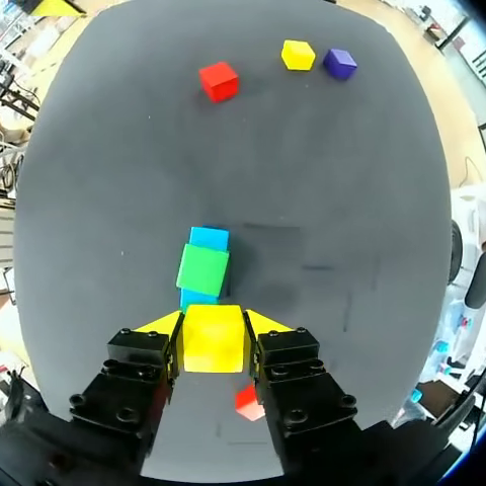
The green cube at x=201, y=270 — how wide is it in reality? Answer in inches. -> ~1 in
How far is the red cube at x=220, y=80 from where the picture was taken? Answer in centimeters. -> ~17 cm
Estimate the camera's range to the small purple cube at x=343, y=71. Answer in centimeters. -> ~18 cm
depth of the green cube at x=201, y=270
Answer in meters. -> ~0.14 m
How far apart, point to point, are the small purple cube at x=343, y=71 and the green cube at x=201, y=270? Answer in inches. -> ~11 in
